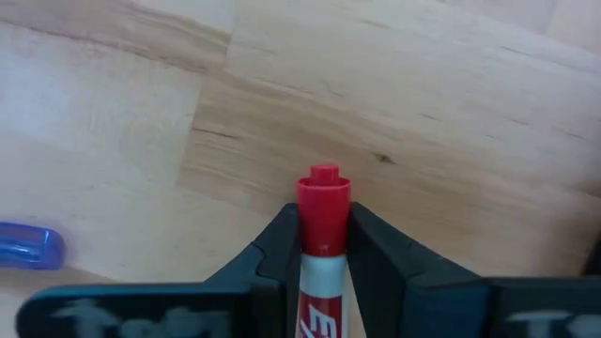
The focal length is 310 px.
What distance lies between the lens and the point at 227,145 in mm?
111

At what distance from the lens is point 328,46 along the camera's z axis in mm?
105

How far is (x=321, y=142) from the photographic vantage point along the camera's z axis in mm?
110

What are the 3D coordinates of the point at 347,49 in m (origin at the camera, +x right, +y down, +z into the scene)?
(0.017, -0.040, 0.105)

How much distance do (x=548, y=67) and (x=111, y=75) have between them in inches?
6.02

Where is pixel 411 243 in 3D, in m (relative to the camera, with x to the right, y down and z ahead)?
(0.028, 0.019, 0.075)

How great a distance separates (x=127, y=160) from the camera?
11.3cm

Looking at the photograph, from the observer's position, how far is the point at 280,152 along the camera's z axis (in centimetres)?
11.1

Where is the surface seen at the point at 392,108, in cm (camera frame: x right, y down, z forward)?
(3.3, -2.0, 10.7)

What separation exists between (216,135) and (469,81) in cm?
9.1

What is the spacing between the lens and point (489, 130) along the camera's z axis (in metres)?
0.107

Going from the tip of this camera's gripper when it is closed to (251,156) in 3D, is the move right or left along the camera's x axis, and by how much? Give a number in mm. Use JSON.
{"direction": "left", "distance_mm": 28}

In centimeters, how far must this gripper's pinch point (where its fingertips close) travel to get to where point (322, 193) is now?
1.9

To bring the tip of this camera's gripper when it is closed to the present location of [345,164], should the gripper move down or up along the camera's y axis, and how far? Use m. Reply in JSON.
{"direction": "up", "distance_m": 0.019}

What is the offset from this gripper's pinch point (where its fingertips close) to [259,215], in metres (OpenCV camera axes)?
(-0.025, 0.000, 0.006)

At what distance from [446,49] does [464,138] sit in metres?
0.032

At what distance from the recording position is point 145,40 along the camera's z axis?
0.107 meters

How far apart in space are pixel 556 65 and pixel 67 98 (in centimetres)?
17.3

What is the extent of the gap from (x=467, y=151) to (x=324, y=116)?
0.173 ft

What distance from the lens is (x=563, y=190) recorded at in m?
0.109

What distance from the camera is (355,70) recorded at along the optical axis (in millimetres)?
106
